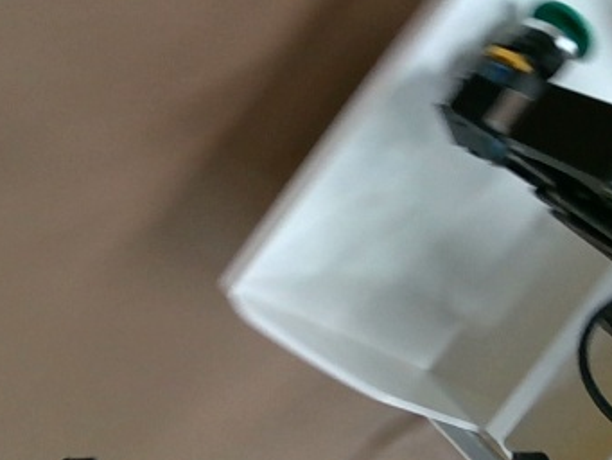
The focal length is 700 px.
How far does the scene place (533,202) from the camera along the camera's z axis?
0.446 m

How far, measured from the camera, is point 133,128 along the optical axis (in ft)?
1.168

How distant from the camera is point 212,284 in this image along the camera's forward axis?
44.4cm

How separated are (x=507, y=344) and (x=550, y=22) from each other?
0.685ft

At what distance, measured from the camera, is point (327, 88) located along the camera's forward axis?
1.343 feet

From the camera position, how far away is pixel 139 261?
403 millimetres

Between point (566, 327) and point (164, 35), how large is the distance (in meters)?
0.279

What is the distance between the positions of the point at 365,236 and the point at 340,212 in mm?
28

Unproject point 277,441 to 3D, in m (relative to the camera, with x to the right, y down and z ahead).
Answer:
(-0.023, 0.173, 0.579)

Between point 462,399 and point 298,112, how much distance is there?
0.210 meters

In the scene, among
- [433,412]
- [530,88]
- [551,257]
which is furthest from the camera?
[551,257]

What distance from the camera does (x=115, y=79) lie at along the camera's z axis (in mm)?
337

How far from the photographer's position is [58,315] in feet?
1.286

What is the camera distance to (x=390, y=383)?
42.5 centimetres

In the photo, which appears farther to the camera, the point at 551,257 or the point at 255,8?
the point at 551,257

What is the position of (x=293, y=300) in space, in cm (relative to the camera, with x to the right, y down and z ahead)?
(-0.7, 4.0, 40.2)

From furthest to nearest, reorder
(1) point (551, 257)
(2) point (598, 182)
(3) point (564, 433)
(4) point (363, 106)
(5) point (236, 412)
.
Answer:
(5) point (236, 412) > (1) point (551, 257) > (3) point (564, 433) > (4) point (363, 106) > (2) point (598, 182)

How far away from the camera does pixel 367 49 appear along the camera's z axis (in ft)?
1.341

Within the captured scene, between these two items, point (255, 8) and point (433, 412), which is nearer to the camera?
point (255, 8)

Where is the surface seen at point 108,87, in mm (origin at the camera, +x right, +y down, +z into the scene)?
(-94, -68, 337)

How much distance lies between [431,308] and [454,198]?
8.1 centimetres

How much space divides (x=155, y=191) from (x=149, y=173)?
0.47 inches

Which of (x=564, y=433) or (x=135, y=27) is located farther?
(x=564, y=433)
